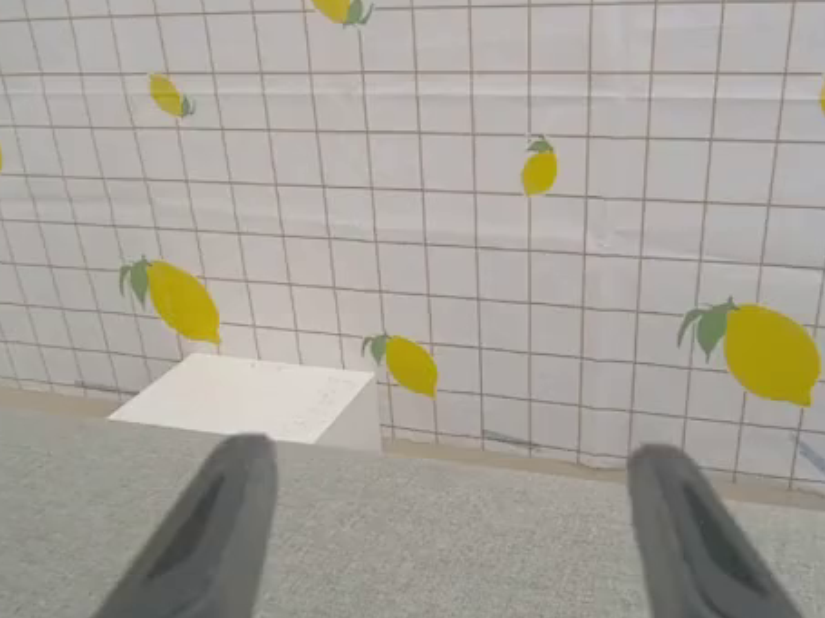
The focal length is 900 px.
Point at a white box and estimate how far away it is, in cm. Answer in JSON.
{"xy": [225, 397], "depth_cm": 89.2}
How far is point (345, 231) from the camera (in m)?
0.855
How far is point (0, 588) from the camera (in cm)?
28.1
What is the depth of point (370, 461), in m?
0.353
